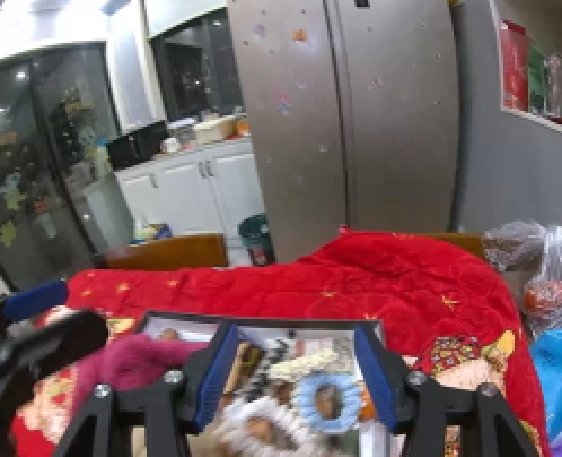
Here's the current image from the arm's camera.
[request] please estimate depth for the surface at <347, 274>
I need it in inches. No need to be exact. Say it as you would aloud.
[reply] fourteen inches
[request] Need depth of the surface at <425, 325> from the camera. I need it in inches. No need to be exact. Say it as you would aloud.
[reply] ten inches
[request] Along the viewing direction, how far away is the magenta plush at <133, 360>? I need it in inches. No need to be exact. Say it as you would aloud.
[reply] seven inches
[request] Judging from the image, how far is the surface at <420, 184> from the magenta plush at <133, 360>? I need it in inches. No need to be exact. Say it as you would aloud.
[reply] forty-five inches
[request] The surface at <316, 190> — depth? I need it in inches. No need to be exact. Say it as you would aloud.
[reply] forty-four inches
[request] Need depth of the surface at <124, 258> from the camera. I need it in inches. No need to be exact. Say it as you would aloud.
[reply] twenty-three inches
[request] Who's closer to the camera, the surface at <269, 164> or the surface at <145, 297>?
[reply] the surface at <145, 297>
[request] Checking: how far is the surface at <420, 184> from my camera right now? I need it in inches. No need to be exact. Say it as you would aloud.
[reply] thirty-nine inches
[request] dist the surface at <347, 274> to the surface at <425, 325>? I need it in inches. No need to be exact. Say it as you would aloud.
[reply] five inches
